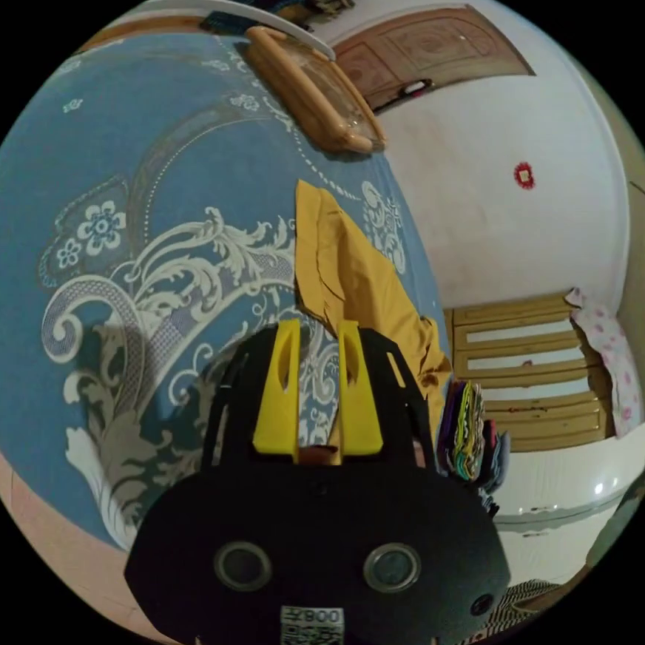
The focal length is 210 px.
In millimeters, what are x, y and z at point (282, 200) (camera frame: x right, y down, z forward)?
(-56, -173, 263)

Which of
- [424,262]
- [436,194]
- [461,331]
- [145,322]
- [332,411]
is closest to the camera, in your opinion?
[145,322]

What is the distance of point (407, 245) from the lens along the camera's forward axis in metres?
0.675

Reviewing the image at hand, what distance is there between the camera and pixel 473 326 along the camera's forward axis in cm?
251.9

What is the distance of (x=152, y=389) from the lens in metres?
0.127

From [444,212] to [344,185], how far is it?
2435 millimetres

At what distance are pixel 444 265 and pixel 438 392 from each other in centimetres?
247.6

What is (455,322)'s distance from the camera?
2.771 meters

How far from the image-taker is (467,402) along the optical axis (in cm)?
96.6

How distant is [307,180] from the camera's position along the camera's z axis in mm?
310

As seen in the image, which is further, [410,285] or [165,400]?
[410,285]

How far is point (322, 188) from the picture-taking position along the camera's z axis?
1.111ft

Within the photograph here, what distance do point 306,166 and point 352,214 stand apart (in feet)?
0.468

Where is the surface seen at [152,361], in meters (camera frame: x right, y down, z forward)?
(-0.136, 0.030, 0.131)

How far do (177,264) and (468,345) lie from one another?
310.0cm

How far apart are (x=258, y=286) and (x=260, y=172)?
168 mm

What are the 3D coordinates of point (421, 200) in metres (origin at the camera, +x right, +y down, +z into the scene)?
(1.216, -1.485, 2.114)

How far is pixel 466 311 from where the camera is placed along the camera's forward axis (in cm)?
276.8

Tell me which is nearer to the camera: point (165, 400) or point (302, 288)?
point (165, 400)

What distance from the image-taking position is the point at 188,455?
137 mm

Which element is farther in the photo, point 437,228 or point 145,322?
point 437,228

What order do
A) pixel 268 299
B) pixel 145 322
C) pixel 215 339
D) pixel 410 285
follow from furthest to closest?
pixel 410 285
pixel 268 299
pixel 215 339
pixel 145 322

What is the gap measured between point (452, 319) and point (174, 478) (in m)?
3.464
